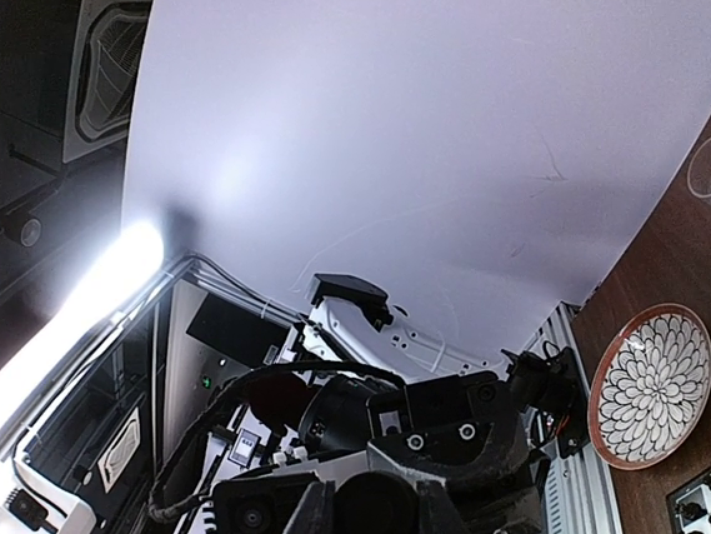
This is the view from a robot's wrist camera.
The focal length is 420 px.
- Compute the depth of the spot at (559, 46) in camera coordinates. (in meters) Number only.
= 0.533
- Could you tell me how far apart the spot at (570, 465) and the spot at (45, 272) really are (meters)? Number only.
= 2.736
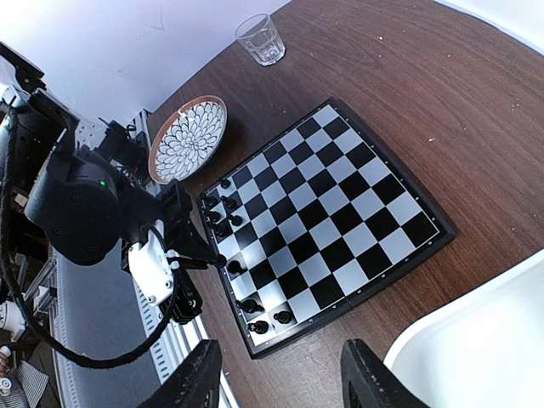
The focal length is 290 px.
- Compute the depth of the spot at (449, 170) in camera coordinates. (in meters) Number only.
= 0.316
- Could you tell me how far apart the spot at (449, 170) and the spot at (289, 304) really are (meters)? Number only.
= 0.258
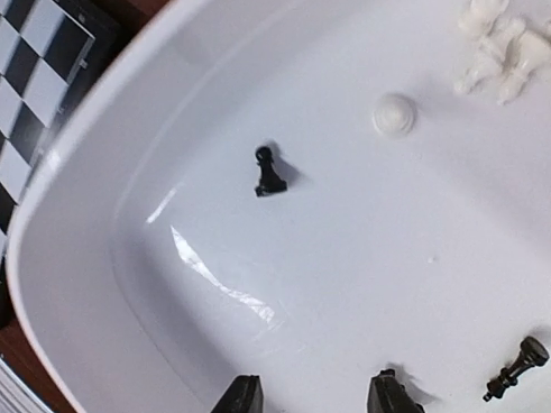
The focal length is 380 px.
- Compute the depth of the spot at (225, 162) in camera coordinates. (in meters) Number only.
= 0.194
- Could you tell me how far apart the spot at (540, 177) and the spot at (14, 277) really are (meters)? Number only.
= 0.259
